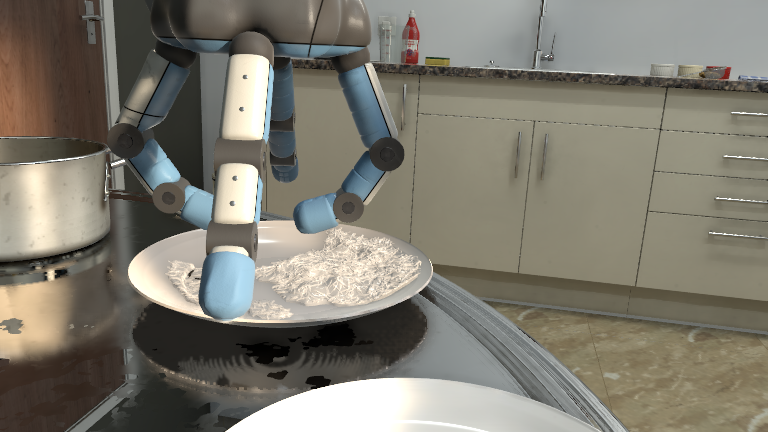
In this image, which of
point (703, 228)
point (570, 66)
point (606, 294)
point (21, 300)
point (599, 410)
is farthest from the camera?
point (570, 66)

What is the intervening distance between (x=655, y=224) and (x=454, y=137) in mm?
788

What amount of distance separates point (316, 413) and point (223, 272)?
4.64 inches

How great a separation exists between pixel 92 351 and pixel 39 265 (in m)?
0.182

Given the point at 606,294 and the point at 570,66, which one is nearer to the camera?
the point at 606,294

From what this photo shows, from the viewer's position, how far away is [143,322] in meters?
0.416

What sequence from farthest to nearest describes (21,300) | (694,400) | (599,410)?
(694,400)
(21,300)
(599,410)

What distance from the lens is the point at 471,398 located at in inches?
12.19

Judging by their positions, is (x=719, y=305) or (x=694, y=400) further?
(x=719, y=305)

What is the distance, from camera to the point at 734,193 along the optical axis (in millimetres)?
2108

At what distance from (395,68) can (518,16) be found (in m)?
0.785

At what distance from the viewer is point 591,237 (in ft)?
7.370

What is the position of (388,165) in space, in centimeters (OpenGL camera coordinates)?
(0.2, 2.5, -30.6)

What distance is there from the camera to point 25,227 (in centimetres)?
51.2

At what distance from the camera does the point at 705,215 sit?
2.145 metres

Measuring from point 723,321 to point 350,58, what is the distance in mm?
2421

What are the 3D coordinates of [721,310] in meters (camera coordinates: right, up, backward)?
(1.264, -0.354, -2.275)

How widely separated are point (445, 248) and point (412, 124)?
49.8 cm

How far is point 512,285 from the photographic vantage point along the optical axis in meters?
2.420

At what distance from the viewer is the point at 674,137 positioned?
210.5cm

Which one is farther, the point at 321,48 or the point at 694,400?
the point at 694,400

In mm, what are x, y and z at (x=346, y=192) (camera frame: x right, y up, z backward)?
(-19, 12, -310)

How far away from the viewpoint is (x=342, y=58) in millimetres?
291
